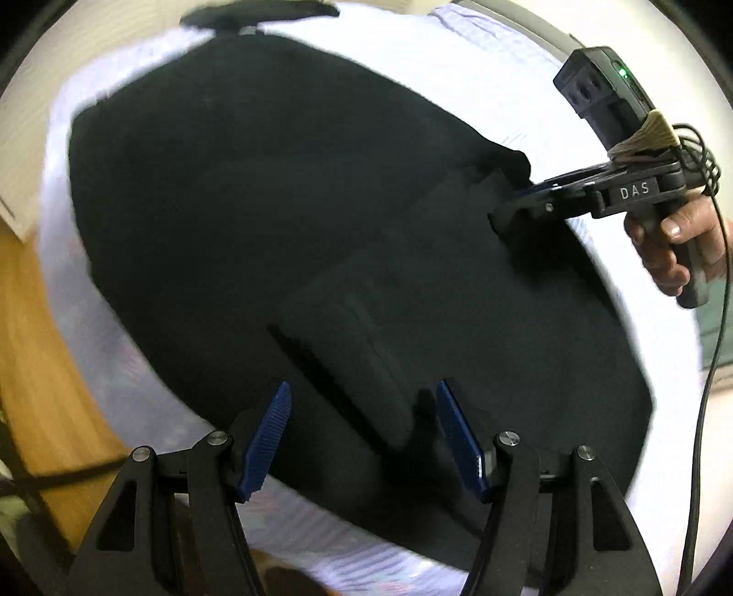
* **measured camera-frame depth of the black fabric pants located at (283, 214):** 131 mm
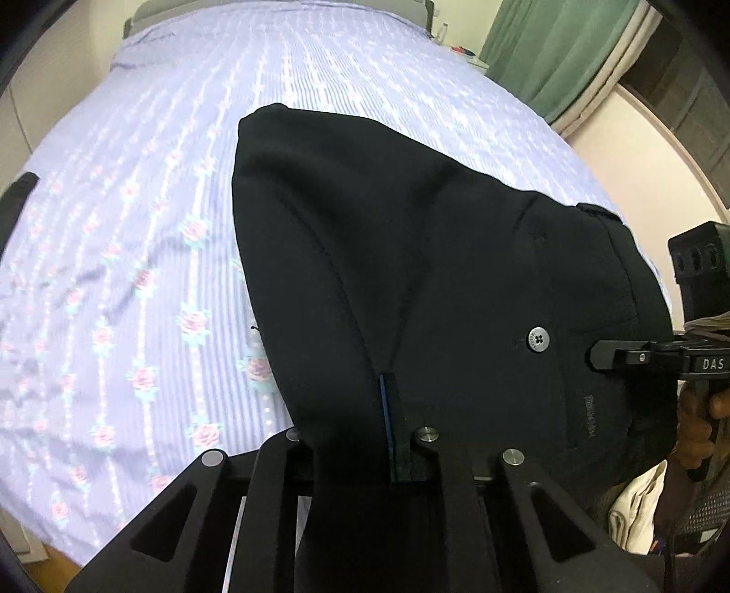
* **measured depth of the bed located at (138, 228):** 209 mm
